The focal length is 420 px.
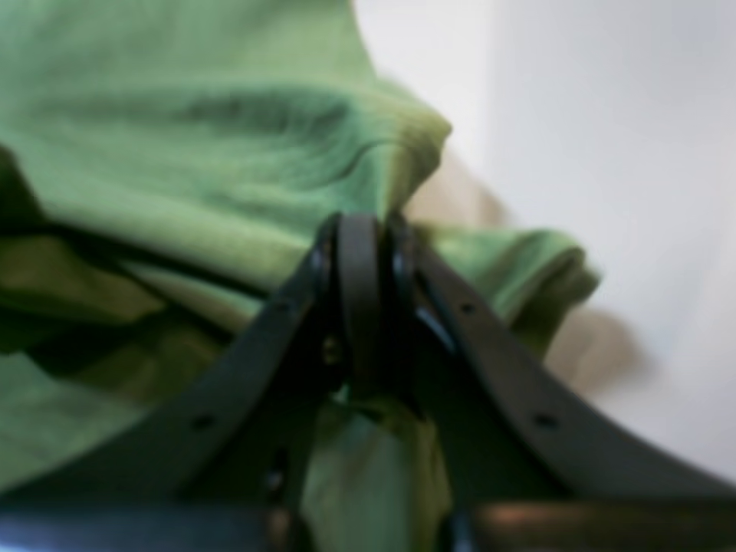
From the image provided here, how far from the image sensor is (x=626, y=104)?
0.153m

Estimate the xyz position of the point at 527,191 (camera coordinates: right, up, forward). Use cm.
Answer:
(5.6, 3.0, 14.6)

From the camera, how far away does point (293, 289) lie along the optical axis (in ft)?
0.295

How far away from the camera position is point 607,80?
155 millimetres

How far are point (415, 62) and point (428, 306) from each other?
11.4cm

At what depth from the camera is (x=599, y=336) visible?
0.442 feet

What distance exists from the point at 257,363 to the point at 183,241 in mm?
79

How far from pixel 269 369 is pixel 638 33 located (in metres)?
0.187

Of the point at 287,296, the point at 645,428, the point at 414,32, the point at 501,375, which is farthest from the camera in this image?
the point at 414,32

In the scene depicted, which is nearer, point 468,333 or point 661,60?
point 468,333

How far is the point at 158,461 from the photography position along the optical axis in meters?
0.049

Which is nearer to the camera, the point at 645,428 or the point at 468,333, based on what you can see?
the point at 468,333

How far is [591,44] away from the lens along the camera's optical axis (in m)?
0.159

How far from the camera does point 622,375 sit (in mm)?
132

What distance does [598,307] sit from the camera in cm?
13.7

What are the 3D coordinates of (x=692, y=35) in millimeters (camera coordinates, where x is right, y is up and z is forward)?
(126, 93, 158)

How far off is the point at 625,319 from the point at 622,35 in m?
0.111

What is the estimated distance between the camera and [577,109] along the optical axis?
0.501 ft

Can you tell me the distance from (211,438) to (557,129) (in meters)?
0.151

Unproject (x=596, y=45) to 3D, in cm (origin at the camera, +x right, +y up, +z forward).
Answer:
(8.8, 8.9, 15.9)

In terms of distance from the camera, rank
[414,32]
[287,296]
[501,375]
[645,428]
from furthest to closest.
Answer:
[414,32]
[645,428]
[287,296]
[501,375]

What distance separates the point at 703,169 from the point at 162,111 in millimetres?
194
